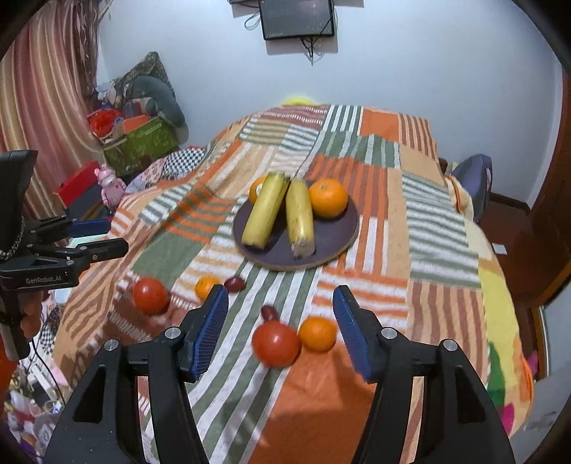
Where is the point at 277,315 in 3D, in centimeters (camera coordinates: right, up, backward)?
(-0.1, -8.5, -22.8)

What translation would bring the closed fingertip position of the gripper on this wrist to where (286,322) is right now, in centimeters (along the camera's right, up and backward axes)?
(0.8, -5.7, -10.1)

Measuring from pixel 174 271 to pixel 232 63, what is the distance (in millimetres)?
1382

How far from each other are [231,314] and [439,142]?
1.55 metres

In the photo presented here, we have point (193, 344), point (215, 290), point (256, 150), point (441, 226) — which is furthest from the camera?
point (256, 150)

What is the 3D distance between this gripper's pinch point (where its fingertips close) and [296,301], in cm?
12.2

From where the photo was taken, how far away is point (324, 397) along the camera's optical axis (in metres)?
0.16

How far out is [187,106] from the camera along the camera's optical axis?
1.33 m

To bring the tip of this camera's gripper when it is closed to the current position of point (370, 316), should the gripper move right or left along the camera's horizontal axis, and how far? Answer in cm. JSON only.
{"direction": "right", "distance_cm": 3.8}

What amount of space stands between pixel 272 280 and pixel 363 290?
0.11 meters

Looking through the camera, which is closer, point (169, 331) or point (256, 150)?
point (169, 331)

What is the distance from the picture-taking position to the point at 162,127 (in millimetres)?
1324

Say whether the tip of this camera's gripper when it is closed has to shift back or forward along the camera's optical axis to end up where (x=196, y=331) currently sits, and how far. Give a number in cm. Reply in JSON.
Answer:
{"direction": "back", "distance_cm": 5.5}

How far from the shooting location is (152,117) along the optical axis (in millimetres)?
1243

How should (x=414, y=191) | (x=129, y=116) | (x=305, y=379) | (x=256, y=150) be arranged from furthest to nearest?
1. (x=129, y=116)
2. (x=256, y=150)
3. (x=414, y=191)
4. (x=305, y=379)

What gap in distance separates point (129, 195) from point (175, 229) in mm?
202

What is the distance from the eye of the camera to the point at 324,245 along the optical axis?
0.971ft

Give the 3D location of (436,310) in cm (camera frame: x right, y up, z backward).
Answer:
(19.4, -9.0, -20.8)

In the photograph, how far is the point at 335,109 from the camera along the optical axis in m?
0.58

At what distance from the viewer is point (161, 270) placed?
0.31 metres

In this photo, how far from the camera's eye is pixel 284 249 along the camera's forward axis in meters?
0.31

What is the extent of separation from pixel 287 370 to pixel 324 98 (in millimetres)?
1375

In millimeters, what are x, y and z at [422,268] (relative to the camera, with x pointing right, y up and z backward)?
(188, -42, -242)

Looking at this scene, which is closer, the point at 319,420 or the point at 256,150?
the point at 319,420

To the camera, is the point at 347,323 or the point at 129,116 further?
the point at 129,116

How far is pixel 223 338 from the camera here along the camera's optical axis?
220mm

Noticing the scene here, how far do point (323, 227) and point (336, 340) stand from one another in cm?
17.2
